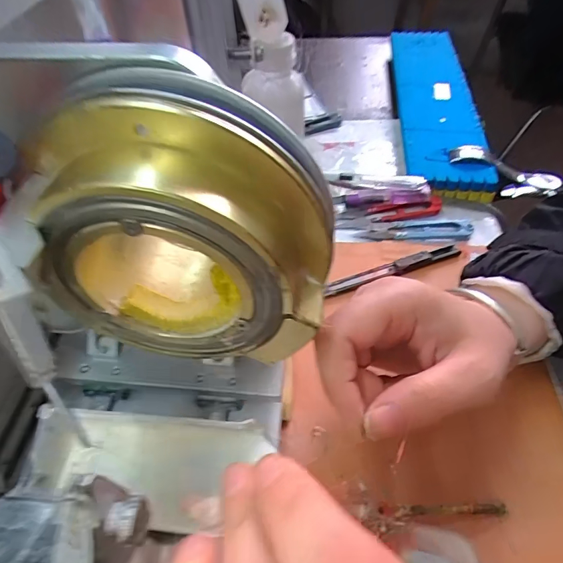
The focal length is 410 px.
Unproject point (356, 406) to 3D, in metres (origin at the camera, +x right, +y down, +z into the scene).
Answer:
(0.031, 0.052, 0.171)

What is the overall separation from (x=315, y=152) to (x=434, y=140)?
0.409 ft

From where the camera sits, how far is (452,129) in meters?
0.433

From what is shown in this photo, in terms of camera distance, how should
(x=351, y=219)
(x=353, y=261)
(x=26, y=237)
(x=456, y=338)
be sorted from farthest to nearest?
(x=351, y=219), (x=353, y=261), (x=456, y=338), (x=26, y=237)

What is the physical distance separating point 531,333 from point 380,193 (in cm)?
19.7

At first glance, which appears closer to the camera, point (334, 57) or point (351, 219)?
point (351, 219)

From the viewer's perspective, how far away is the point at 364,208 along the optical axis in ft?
1.262

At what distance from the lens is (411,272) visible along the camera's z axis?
33.6 centimetres

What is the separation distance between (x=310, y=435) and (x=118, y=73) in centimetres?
21.9

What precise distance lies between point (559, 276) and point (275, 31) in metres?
0.281

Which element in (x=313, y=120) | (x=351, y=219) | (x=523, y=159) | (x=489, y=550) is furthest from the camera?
(x=523, y=159)

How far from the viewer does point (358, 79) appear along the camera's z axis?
55.8 centimetres

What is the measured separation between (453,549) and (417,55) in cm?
57.1

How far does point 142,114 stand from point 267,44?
265 mm

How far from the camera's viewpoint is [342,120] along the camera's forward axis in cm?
48.9

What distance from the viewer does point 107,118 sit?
4.66 inches

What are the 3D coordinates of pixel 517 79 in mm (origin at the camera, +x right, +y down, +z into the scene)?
(641, -547, 1106)

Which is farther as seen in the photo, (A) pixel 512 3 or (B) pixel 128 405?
(A) pixel 512 3

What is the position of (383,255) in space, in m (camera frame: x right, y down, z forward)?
(0.088, -0.023, 0.350)

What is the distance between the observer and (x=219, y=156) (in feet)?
0.408

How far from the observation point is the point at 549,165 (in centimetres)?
128.4

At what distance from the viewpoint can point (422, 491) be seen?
0.229 m

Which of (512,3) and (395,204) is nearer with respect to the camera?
(395,204)
